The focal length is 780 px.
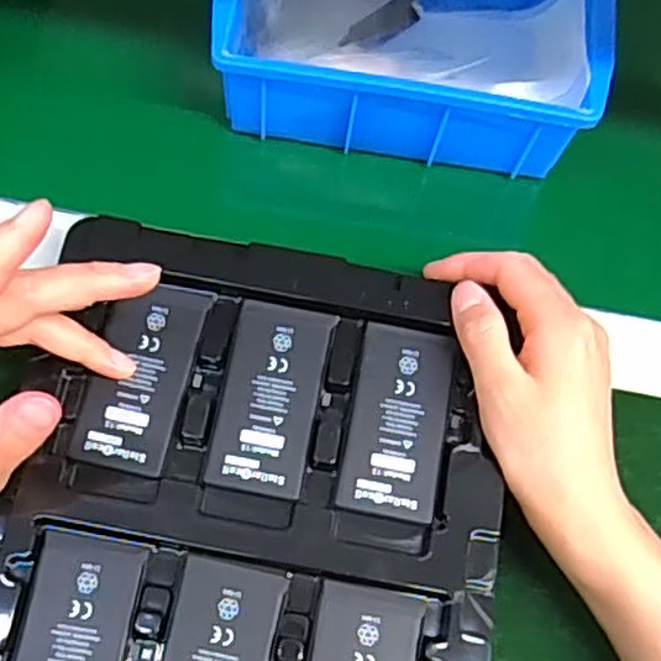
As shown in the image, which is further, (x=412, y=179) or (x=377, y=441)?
(x=412, y=179)

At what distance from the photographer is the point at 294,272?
36.8cm

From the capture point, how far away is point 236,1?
1.332 ft

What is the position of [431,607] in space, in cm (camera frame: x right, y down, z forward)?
(4.2, 11.6, 31.9)

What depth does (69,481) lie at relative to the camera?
0.33m

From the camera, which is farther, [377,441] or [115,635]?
[377,441]

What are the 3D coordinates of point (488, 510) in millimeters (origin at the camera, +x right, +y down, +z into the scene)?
(68, 78, 334)

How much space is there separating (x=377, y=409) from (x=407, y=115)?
6.37 inches

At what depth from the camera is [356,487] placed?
338mm

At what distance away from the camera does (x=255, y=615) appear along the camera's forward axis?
31.4 centimetres

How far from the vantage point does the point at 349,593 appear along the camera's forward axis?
32.0cm

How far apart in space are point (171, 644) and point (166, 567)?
31mm

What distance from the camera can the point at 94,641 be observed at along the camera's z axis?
304 mm

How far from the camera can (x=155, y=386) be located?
34.8cm

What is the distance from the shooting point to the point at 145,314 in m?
0.36

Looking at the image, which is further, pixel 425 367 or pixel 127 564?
pixel 425 367

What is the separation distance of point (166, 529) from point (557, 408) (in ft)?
0.57

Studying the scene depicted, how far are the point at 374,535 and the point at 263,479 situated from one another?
5.4 cm

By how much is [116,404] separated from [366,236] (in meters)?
0.24

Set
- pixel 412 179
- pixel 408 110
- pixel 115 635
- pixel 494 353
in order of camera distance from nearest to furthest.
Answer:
pixel 115 635, pixel 494 353, pixel 408 110, pixel 412 179

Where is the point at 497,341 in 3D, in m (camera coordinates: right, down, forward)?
(0.072, 0.005, 0.339)

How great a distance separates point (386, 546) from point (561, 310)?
126mm

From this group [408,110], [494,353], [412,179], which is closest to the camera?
[494,353]
